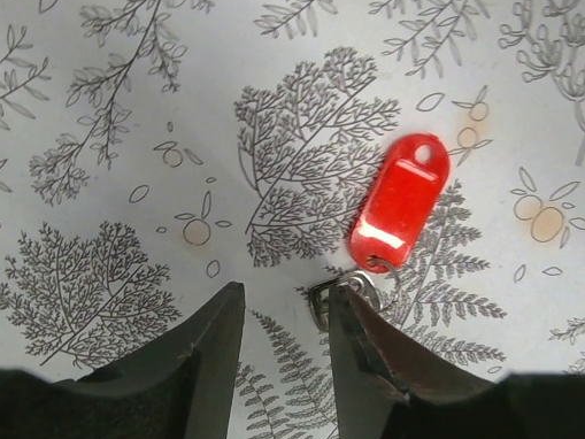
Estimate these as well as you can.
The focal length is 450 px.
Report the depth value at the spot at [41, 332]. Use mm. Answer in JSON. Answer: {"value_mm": 156}
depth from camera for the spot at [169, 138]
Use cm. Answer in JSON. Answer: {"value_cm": 14.5}
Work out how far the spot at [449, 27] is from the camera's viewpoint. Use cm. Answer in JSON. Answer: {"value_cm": 14.2}
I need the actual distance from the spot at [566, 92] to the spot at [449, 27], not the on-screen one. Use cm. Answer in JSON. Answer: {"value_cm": 4.5}
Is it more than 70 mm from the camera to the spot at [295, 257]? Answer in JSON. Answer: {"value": true}
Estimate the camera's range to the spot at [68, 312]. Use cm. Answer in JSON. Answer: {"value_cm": 15.5}
